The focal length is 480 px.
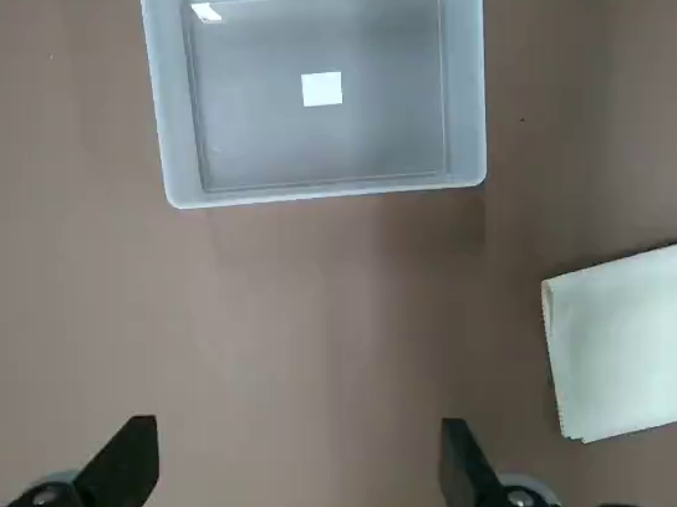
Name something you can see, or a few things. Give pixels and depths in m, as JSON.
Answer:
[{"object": "box", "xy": [312, 90], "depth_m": 0.571}]

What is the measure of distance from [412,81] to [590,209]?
26.9cm

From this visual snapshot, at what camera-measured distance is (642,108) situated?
0.584 metres

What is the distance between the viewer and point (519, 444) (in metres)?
0.638

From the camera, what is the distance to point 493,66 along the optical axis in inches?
22.52

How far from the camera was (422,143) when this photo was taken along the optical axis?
0.585 meters

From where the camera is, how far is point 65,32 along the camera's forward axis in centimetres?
55.2

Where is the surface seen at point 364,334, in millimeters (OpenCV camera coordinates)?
(32, 104, 612)

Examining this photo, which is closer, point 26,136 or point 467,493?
point 467,493

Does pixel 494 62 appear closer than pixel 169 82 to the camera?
No

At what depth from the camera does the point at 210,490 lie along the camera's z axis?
25.06 inches

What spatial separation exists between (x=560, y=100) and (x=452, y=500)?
570mm

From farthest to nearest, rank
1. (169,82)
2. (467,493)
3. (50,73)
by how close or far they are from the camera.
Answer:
(50,73) > (169,82) > (467,493)

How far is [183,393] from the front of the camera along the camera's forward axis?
616mm

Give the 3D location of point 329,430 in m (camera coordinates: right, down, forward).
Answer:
(-0.012, 0.234, 0.629)

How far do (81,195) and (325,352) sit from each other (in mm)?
356

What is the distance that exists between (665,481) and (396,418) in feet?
1.253

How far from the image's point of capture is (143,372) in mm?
611
